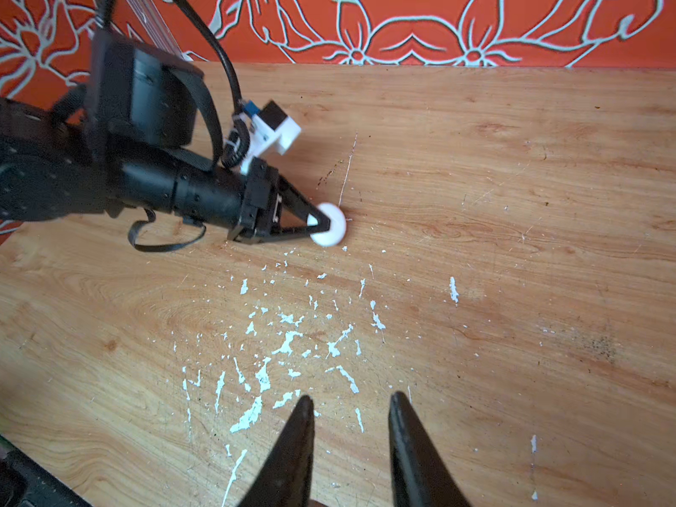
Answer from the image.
### Can you tell how far point 282,205 is from the camera? Tell me briefly.
Maybe 30.0 centimeters.

### Q: distance between point 603,310 and point 214,367? Tell me briefly.
Around 40.7 centimeters.

### Can you tell how far point 237,277 is from the camera? Tell me briefly.
38.0 centimeters from the camera.

### Give me the depth of point 189,69. Tell me briefly.
About 21.6 centimeters.

### How far away does point 603,310 sit from the point where this was shot? Answer in a sentence.
It's about 26.8 centimeters away.

